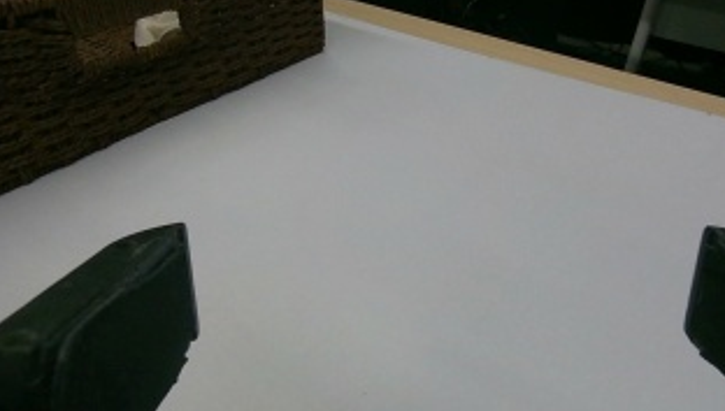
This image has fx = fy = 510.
[request] The basket near (x=112, y=45) closer than point (x=326, y=256)? Write 1 for yes and 0 for no.
[reply] 0
[request] Please tell me the depth of point (x=661, y=356) as seen from the camera. Give it in centimeters.
[reply] 23.4
[request] Using depth, how far is point (x=126, y=198) from the basket near (x=112, y=45), in centimeters?
[reply] 11.2
